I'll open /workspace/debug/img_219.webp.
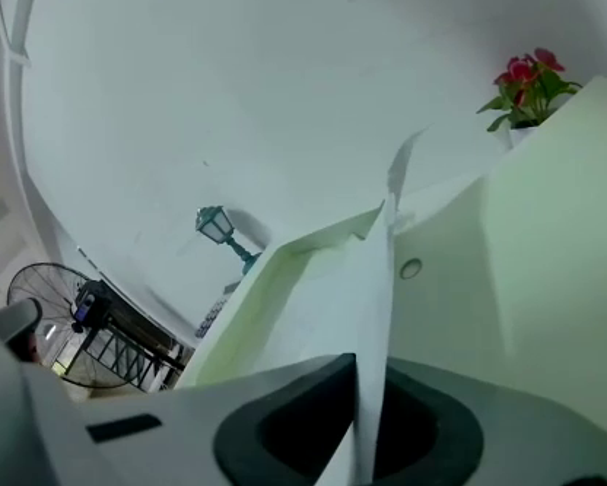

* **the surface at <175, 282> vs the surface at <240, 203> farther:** surface at <175, 282>
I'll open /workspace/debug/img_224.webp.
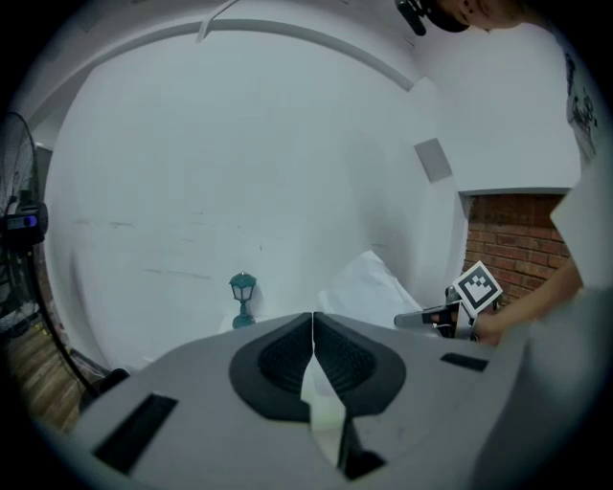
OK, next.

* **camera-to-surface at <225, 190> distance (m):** 0.41
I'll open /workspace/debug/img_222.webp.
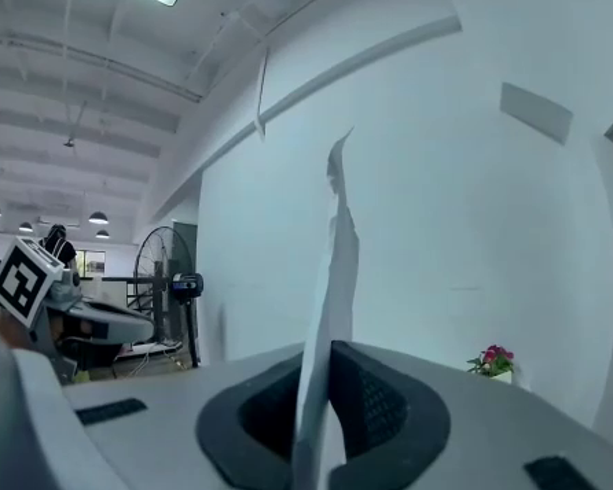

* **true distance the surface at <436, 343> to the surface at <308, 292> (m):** 0.56
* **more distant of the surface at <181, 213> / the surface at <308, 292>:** surface at <181, 213>
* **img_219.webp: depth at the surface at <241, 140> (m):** 0.40
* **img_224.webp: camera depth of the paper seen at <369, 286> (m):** 0.31
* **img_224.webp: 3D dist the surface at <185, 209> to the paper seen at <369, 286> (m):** 0.58
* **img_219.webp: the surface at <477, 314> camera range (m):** 0.13
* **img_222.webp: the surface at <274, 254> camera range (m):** 1.12
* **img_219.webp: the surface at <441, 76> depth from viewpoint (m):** 0.22
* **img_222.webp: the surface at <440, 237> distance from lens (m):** 0.58
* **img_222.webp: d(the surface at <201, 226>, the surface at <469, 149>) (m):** 2.09
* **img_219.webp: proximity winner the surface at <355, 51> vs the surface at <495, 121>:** surface at <495, 121>
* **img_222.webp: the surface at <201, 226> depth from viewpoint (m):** 1.93
